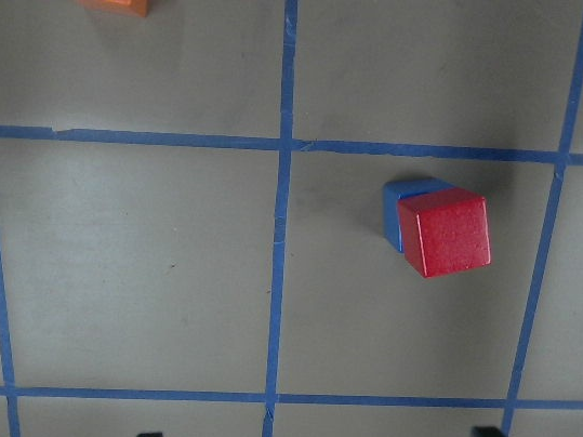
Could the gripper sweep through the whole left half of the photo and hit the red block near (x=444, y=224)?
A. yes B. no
B
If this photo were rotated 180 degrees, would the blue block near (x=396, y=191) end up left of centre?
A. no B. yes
B
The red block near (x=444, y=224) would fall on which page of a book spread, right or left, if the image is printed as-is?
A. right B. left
A
